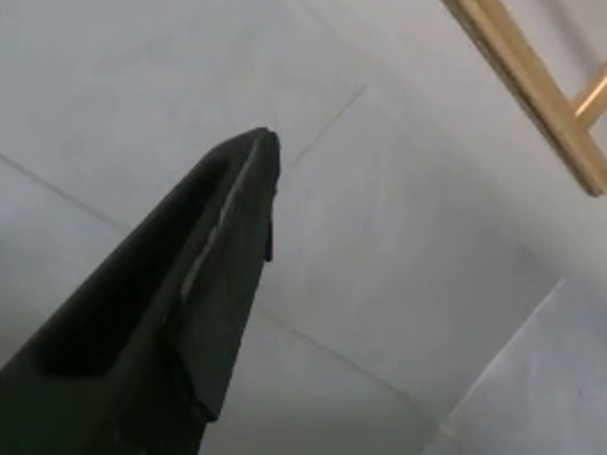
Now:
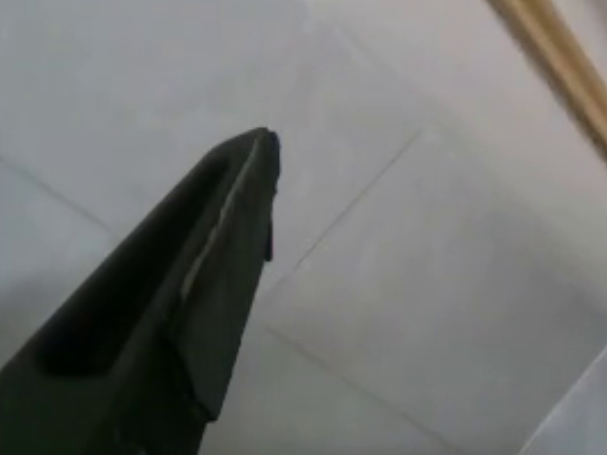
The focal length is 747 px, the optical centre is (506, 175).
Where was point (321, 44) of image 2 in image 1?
[263, 1]
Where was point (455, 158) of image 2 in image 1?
[399, 115]
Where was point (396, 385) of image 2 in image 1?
[342, 338]
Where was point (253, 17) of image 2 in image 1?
out of view
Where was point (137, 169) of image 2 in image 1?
[76, 127]
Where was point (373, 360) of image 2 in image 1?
[320, 314]
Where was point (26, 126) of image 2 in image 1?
out of view
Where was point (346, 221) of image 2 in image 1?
[291, 178]
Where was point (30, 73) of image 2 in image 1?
out of view
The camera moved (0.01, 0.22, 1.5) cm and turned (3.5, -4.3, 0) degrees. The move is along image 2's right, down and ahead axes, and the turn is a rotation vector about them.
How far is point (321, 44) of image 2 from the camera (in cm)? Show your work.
Same point in image 1: (263, 1)
Lens distortion: small
With the camera's turn undone = (263, 1) rotated by (-3.5, 4.3, 0) degrees = (326, 52)
Parallax in y = 52 − 44 = 8 px, too small to triangulate
Depth ≈ 53.0 cm
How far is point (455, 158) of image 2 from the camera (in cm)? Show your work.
Same point in image 1: (399, 115)
Lens distortion: small
With the camera's turn undone = (399, 115) rotated by (-3.5, 4.3, 0) degrees = (456, 161)
Parallax in y = 161 − 158 = 3 px, too small to triangulate
Depth ≈ 62.7 cm
